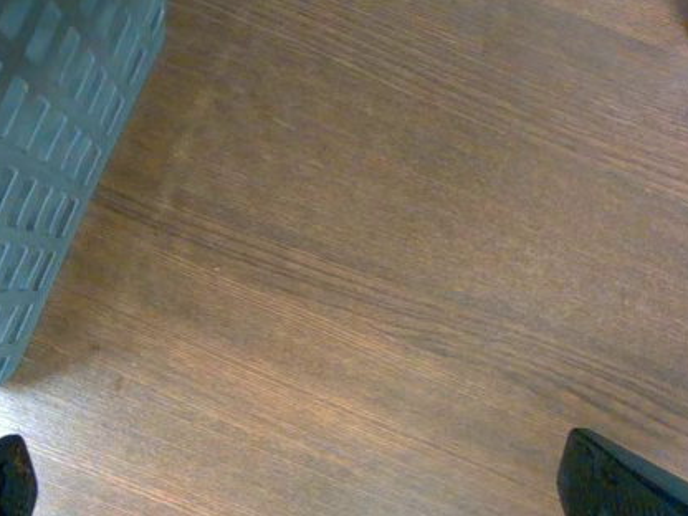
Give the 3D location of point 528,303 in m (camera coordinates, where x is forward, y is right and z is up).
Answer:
(0.398, 0.132, -0.033)

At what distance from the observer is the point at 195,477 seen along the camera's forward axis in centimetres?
36.8

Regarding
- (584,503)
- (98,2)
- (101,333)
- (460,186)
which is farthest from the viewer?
(460,186)

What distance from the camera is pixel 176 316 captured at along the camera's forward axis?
0.378m

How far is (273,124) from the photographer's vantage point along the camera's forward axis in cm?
39.9

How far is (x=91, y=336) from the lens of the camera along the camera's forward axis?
0.372 metres

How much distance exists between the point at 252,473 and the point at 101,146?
249mm

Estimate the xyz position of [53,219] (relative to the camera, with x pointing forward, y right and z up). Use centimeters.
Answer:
(31.7, -17.9, 2.4)

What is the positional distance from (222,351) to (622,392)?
0.944ft

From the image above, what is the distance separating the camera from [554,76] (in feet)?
1.371

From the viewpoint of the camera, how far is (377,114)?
40.5 centimetres

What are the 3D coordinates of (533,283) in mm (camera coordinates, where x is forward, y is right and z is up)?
(400, 136, -19)

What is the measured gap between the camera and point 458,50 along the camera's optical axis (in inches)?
16.34

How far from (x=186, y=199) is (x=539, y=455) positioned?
31.3 centimetres

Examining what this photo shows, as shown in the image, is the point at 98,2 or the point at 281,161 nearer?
the point at 98,2

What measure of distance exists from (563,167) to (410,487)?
25.7 centimetres

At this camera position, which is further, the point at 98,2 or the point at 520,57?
the point at 520,57

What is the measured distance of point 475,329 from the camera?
1.292ft

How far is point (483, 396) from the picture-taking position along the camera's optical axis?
0.389m

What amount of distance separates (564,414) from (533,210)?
0.148 metres

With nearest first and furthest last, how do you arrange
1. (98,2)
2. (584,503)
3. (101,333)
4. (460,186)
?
(584,503), (98,2), (101,333), (460,186)

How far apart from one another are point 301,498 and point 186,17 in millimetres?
365

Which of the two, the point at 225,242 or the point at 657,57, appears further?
the point at 657,57
